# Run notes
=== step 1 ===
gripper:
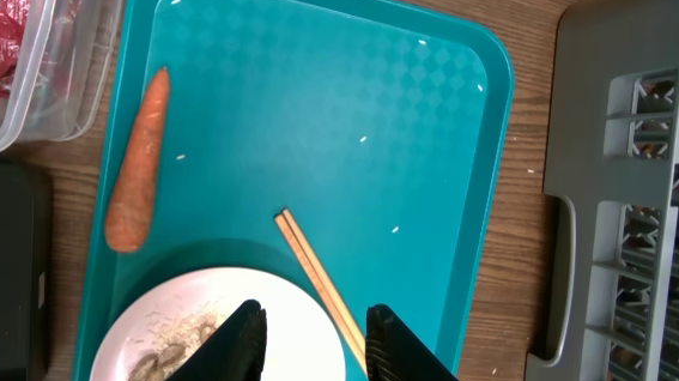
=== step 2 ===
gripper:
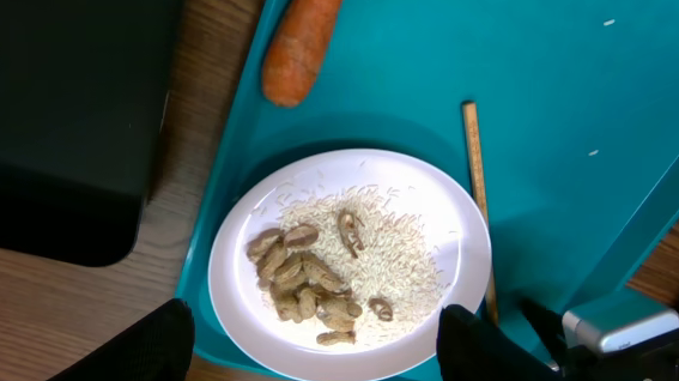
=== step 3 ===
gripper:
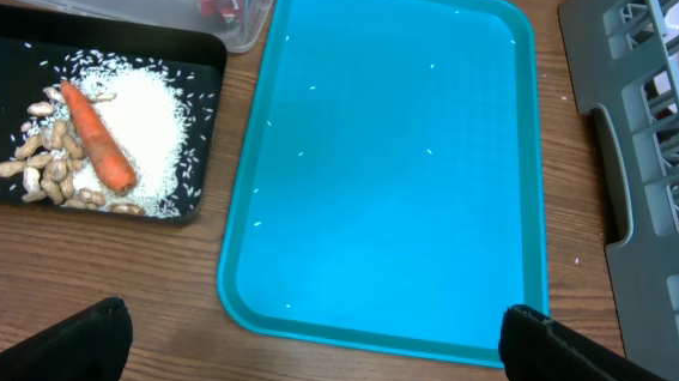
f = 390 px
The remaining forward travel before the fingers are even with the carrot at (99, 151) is 24.1 cm.
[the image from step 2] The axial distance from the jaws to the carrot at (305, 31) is 13.1 cm.
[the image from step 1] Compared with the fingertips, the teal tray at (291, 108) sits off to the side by 1.9 cm to the left.
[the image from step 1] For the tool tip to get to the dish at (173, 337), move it 10.6 cm to the left, 15.6 cm down and 13.5 cm forward.
